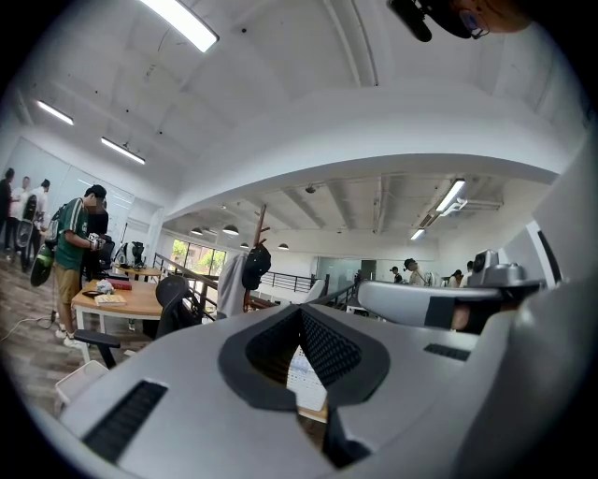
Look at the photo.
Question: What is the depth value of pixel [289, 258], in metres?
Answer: 6.254 metres from the camera.

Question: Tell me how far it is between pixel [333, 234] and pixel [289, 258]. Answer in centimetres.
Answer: Approximately 221.6 centimetres.

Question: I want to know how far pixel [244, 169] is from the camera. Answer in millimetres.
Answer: I'd say 1611 millimetres.

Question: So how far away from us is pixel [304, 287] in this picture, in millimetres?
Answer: 5552 millimetres or so.

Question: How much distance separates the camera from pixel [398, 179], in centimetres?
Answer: Around 257.0 centimetres.

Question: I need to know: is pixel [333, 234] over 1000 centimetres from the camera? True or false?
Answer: False.

